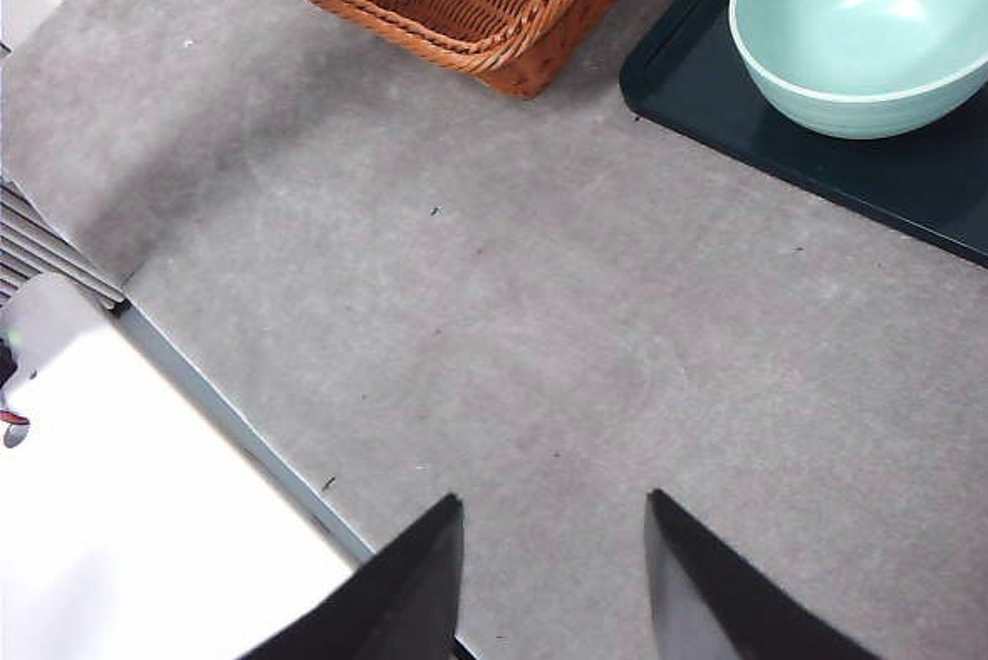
If the teal bowl at pixel <866, 36> were pushed to the left in the image, would it end up nearer the photo's centre?
=> Yes.
For the slowest grab of the tray at pixel <978, 183>, should the gripper parked at the left or right edge of the picture be used?
=> Left.
